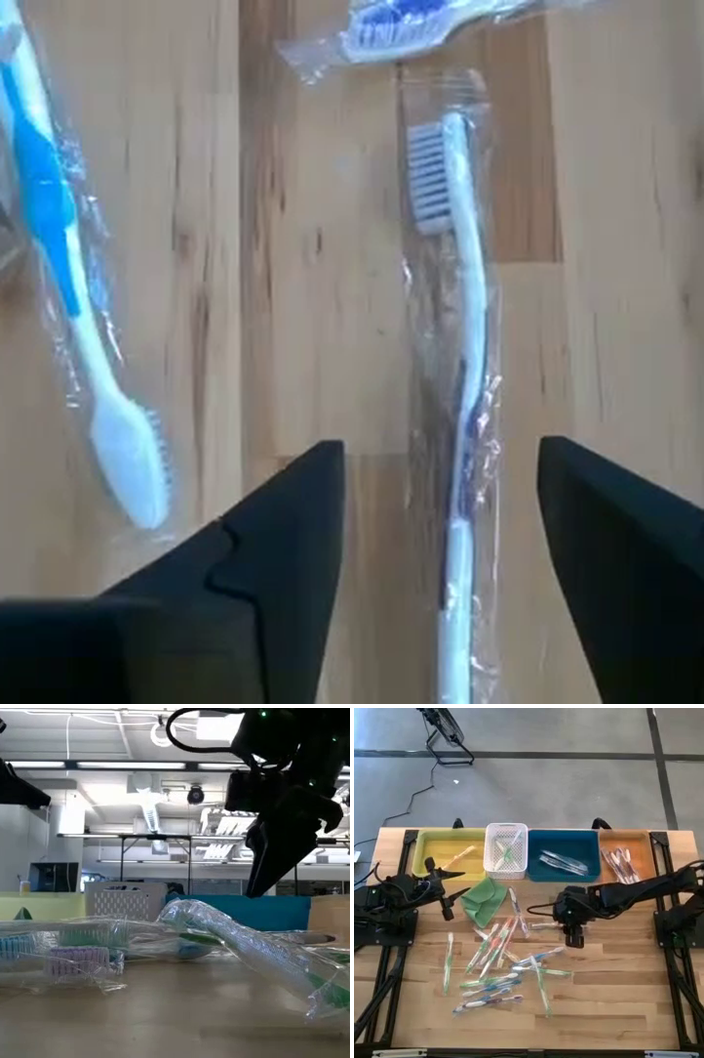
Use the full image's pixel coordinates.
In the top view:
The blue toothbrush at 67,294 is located 11 cm from the end effector's fingertips.
